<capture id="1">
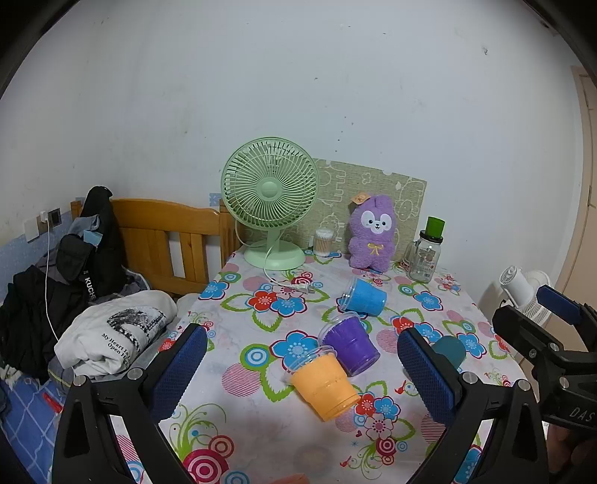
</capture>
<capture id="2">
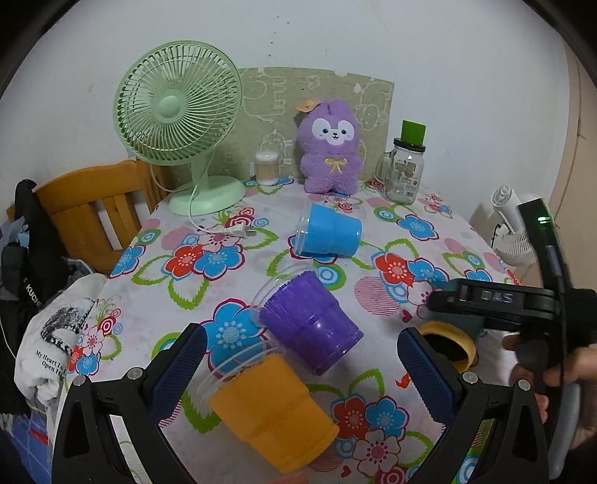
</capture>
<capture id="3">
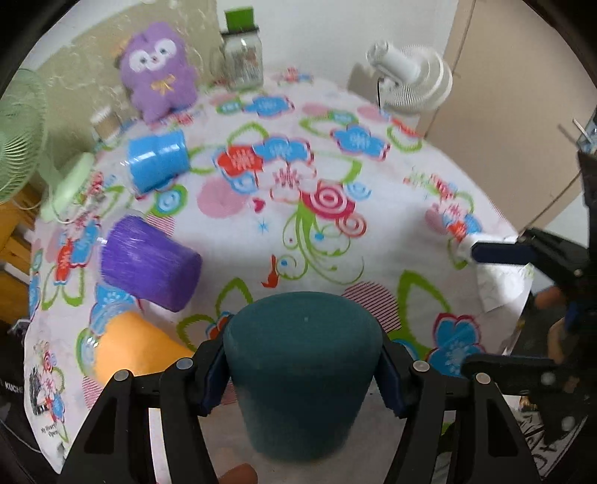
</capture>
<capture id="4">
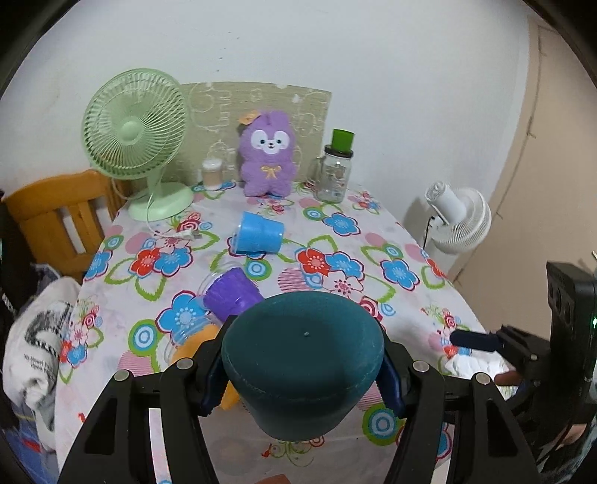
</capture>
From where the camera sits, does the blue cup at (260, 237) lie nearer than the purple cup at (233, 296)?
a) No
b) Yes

a) No

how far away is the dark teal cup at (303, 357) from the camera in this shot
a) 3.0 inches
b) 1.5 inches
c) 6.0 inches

a) 3.0 inches

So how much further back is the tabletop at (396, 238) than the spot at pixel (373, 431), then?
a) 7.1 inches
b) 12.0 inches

b) 12.0 inches

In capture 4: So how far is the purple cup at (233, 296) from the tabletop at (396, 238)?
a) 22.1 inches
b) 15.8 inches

b) 15.8 inches

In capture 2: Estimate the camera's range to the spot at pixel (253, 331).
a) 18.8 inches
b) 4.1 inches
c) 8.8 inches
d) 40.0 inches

c) 8.8 inches

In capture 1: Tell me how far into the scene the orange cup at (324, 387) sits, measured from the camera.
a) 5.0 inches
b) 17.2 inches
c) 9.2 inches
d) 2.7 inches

c) 9.2 inches

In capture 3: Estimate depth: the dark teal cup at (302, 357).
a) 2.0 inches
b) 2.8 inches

b) 2.8 inches

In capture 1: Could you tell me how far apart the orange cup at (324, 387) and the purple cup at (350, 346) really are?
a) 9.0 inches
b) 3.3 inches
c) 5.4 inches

b) 3.3 inches

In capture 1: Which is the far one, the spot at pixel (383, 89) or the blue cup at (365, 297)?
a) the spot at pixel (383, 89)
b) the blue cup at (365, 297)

a) the spot at pixel (383, 89)

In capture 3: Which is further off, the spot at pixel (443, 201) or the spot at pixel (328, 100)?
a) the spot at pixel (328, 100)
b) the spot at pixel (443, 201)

a) the spot at pixel (328, 100)

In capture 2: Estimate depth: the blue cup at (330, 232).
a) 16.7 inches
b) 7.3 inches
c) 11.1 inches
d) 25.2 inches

c) 11.1 inches

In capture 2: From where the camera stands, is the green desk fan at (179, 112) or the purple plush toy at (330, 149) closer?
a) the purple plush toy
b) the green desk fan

b) the green desk fan

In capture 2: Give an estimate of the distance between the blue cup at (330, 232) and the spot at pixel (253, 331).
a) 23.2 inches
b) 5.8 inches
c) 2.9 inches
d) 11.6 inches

b) 5.8 inches

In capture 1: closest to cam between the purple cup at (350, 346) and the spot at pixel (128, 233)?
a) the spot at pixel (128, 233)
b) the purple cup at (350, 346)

b) the purple cup at (350, 346)

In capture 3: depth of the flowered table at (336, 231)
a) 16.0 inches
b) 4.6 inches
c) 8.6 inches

c) 8.6 inches

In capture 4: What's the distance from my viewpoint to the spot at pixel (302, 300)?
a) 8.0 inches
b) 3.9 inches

b) 3.9 inches

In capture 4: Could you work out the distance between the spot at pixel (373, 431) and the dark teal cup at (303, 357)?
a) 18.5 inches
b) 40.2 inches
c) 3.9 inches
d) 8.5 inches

d) 8.5 inches

